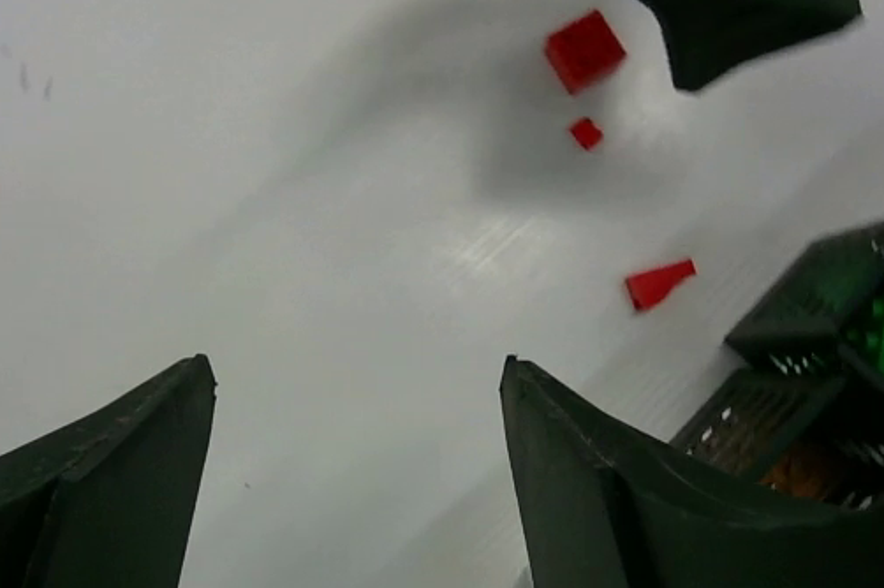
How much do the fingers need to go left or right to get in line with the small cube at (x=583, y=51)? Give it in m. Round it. Right by 0.11 metres.
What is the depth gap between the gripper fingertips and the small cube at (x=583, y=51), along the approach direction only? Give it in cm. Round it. Roughly 25 centimetres.
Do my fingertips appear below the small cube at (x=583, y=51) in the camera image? Yes.
